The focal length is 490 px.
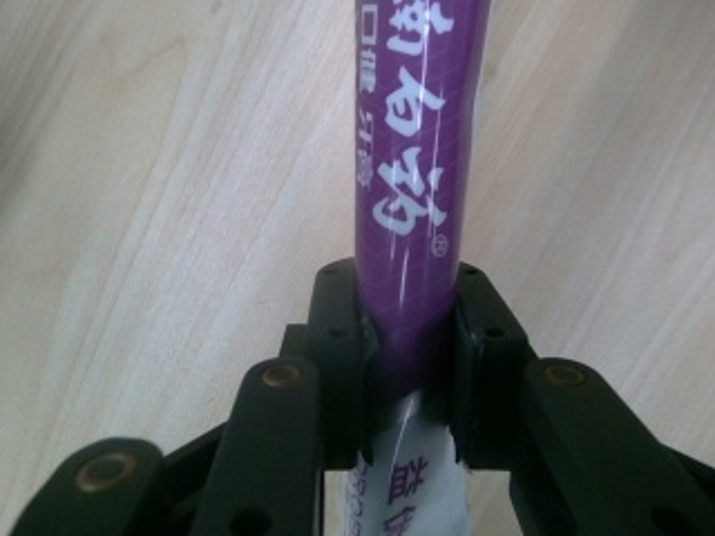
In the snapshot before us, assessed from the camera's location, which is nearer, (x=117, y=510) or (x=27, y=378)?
(x=117, y=510)

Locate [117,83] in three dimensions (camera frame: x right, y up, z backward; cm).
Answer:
(-7.4, 5.7, -14.8)

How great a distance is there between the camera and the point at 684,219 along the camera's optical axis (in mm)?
155

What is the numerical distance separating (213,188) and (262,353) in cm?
5.5

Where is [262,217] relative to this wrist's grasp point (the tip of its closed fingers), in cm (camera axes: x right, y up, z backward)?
(-3.8, 2.3, -3.9)

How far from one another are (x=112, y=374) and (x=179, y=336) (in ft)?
0.085

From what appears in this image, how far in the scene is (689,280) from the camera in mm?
157

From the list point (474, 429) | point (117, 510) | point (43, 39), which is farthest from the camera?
point (43, 39)

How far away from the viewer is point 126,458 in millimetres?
58

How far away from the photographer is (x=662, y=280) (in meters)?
0.157

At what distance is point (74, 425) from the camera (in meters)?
0.158

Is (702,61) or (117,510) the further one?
(702,61)

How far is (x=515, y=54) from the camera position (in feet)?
0.494

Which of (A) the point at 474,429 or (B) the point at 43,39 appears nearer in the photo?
(A) the point at 474,429

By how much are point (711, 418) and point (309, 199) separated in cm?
15.1

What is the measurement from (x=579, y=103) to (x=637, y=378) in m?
0.091

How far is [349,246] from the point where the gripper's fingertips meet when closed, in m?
0.045

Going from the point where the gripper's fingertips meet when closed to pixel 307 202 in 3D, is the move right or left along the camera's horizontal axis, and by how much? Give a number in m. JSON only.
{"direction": "left", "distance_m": 0.024}

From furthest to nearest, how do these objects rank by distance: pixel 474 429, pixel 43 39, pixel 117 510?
pixel 43 39 → pixel 474 429 → pixel 117 510

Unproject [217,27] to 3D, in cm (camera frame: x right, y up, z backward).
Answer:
(-4.3, 7.4, -14.7)

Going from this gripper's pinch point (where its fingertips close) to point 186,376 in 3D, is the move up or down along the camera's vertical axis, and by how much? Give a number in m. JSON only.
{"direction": "down", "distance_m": 0.028}

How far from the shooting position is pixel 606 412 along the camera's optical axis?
0.064 metres

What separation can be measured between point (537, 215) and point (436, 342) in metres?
0.089

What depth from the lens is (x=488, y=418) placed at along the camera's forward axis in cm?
7.8

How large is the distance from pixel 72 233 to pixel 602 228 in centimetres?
16.9

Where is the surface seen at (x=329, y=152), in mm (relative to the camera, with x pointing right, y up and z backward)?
(-9, 36, -152)

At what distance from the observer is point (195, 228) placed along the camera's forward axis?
15.3cm
